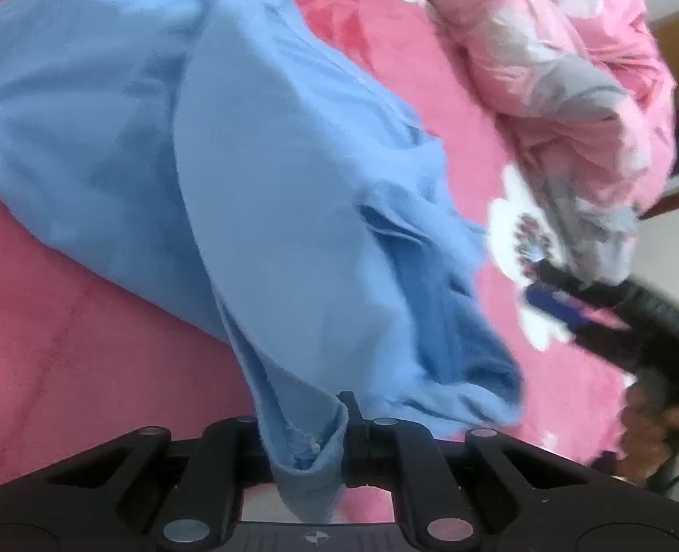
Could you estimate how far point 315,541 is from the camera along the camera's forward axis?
59 millimetres

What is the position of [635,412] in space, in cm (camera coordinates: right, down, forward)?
(20.6, 9.0, 24.7)

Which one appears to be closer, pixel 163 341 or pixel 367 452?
pixel 367 452

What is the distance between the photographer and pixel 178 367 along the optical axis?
195 millimetres

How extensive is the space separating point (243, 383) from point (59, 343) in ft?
0.307

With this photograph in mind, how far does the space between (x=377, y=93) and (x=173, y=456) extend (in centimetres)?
35.9

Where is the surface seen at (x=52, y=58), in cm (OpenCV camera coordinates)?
(-14.0, -11.1, 16.8)

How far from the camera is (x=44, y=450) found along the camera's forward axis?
0.141 m

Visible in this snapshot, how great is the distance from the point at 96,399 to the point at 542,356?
0.479m

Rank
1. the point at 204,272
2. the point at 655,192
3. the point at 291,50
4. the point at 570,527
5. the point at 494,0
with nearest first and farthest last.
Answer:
1. the point at 570,527
2. the point at 204,272
3. the point at 291,50
4. the point at 494,0
5. the point at 655,192

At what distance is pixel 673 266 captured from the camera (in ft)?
5.076

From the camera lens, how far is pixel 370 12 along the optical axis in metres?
0.434

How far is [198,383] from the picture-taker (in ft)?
0.657

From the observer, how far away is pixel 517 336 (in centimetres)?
45.3

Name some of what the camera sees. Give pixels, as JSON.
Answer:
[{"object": "light blue cotton garment", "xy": [221, 142]}]

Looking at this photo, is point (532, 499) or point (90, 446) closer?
point (532, 499)

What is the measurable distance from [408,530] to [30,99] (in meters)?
0.226

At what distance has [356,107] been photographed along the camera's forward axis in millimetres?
345
